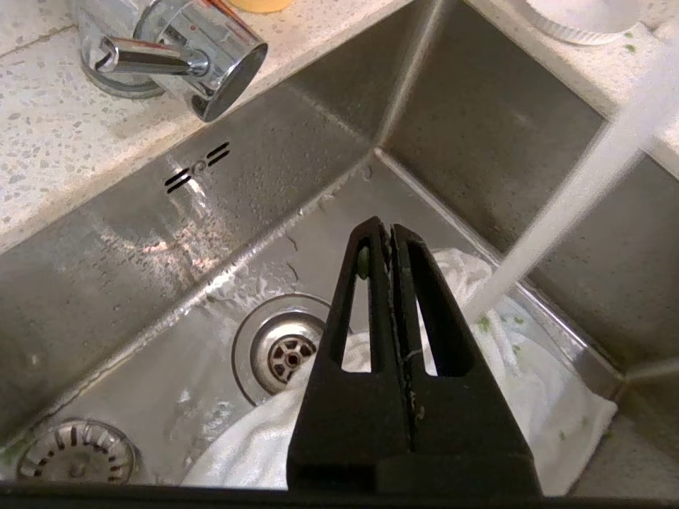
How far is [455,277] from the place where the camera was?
48.6cm

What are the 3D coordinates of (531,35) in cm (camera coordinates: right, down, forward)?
(14.6, -16.7, 34.3)

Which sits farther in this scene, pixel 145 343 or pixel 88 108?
pixel 145 343

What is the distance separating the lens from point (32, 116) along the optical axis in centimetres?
22.4

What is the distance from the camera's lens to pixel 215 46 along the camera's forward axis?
17.9 cm

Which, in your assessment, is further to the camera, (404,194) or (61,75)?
(404,194)

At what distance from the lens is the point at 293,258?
475 mm

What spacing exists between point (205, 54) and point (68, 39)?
0.117m

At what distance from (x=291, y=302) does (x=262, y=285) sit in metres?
0.033

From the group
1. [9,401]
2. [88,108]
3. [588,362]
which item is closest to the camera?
[88,108]

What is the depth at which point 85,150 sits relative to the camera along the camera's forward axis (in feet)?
0.738

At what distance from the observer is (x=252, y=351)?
1.416 ft

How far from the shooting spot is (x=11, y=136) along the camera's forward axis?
21.7 centimetres

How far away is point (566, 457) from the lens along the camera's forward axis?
0.448 meters

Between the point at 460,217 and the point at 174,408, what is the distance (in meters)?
0.367

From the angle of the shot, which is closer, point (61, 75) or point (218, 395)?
point (61, 75)

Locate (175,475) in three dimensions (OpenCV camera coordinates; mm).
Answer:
(-139, 187, 384)

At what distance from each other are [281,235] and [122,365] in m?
0.192

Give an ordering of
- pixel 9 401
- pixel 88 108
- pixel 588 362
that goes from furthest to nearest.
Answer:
pixel 588 362, pixel 9 401, pixel 88 108

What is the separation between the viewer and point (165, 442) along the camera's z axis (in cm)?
38.8

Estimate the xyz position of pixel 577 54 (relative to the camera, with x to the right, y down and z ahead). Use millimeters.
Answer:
(183, -153, 345)

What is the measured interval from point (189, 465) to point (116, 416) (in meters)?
0.074

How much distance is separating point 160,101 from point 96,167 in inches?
2.04
